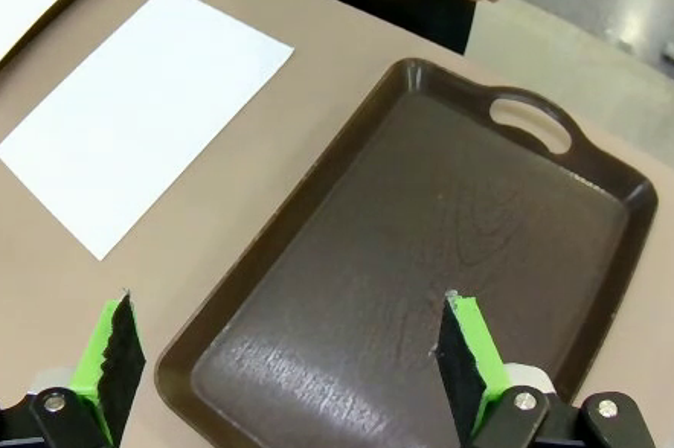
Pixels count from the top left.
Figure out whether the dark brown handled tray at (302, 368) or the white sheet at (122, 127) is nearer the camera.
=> The dark brown handled tray, it seems.
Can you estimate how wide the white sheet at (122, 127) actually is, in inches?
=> I'd estimate 12.0 in.
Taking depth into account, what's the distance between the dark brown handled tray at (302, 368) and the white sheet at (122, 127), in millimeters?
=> approx 333 mm
